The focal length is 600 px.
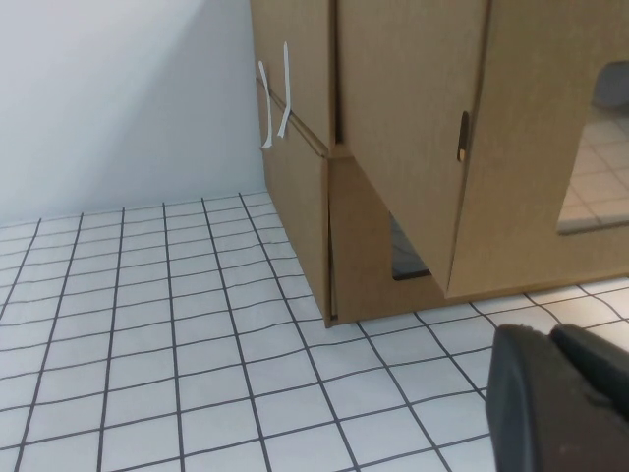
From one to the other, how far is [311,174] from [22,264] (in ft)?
1.070

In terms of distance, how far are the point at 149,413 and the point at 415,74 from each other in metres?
0.252

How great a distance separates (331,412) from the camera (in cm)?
35.2

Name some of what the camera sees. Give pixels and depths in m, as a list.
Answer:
- pale wall [118, 97]: 0.617 m
- box [413, 139]: 0.257 m

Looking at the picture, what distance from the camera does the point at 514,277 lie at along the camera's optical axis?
241 mm

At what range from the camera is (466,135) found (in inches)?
8.22

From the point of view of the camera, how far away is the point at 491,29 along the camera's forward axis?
186mm

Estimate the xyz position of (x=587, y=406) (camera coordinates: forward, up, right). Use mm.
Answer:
(84, -23, 38)

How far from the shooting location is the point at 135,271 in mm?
540

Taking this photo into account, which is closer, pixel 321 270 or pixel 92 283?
pixel 321 270

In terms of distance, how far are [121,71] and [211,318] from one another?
298 millimetres

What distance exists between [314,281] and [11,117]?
0.367m

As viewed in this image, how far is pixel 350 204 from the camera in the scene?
1.303 ft

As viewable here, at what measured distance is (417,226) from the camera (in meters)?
0.267

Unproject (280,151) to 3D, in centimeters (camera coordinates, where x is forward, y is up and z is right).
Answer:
(54.0, 8.1, -3.2)

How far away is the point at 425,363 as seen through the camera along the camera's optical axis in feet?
1.268

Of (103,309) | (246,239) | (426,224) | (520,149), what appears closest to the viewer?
(520,149)

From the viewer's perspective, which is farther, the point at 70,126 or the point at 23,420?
the point at 70,126
